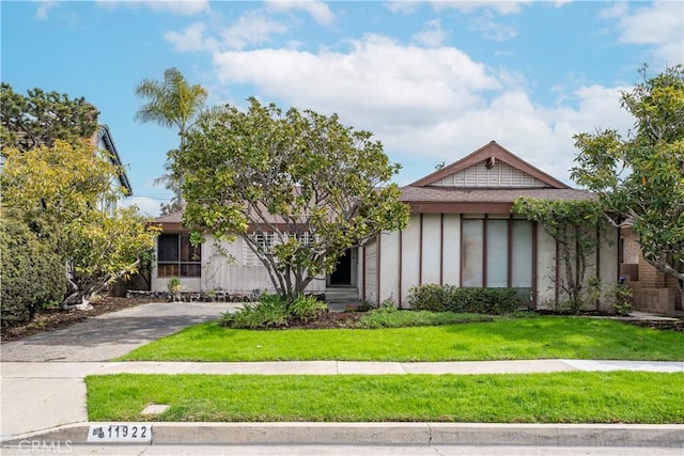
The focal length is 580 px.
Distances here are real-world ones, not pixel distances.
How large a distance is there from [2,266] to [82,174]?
16.3ft

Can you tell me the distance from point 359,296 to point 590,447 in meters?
13.8

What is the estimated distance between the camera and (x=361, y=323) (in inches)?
483

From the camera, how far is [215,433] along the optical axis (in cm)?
579

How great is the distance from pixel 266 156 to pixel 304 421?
24.5 feet

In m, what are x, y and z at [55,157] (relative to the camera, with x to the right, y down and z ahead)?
(-7.70, -1.89, 15.48)

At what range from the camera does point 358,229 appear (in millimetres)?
12750

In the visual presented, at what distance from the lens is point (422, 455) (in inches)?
216

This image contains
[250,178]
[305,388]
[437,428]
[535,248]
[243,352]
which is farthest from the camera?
[535,248]

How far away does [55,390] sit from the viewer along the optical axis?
735cm

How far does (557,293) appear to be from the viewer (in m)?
15.2

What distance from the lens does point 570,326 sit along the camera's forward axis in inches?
463

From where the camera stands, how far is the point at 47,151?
50.3ft

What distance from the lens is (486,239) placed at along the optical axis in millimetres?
15398

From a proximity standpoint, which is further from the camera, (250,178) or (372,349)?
(250,178)

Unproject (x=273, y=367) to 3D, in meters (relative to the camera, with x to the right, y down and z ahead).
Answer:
(-1.02, 2.07, 8.52)

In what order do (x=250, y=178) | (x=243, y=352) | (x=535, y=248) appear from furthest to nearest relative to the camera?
1. (x=535, y=248)
2. (x=250, y=178)
3. (x=243, y=352)

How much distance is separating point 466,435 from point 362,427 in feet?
3.45

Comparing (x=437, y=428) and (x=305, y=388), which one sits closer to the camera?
(x=437, y=428)

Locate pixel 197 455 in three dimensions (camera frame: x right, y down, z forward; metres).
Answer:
(-1.36, 2.14, 5.43)

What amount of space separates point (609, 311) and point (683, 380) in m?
7.65

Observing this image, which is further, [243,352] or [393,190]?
[393,190]

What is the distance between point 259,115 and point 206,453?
852 centimetres
